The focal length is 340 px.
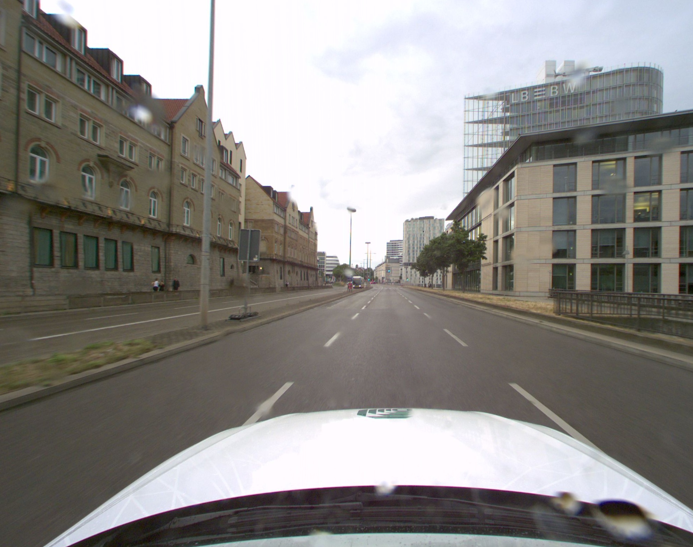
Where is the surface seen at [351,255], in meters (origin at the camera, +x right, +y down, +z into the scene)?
(0.95, -2.66, 50.57)

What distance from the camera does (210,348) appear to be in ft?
27.5

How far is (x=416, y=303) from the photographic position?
968 inches

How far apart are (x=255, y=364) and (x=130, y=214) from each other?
2838cm

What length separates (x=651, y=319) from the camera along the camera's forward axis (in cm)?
1244

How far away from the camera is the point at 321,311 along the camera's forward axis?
18054 millimetres

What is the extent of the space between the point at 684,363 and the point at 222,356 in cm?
869

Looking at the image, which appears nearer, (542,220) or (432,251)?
(542,220)

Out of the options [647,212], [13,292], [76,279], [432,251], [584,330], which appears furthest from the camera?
[432,251]

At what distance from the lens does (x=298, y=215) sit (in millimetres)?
77606

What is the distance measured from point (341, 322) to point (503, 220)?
3627cm

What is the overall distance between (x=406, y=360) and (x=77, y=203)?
2697 centimetres

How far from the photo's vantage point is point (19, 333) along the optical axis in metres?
11.3

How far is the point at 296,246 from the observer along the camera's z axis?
76.2m

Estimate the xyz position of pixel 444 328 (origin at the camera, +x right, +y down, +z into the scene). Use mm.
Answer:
(3259, 1801, 10785)

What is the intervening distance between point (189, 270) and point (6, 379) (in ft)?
107

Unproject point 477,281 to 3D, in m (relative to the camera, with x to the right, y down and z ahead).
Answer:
(22.54, 1.37, 55.44)

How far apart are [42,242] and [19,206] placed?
7.95 feet

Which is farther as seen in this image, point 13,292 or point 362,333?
point 13,292

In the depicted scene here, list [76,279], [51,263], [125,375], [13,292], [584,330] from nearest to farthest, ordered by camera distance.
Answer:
1. [125,375]
2. [584,330]
3. [13,292]
4. [51,263]
5. [76,279]

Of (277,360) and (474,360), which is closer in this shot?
(474,360)

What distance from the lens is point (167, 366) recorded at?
6573 mm

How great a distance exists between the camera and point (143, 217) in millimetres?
30761
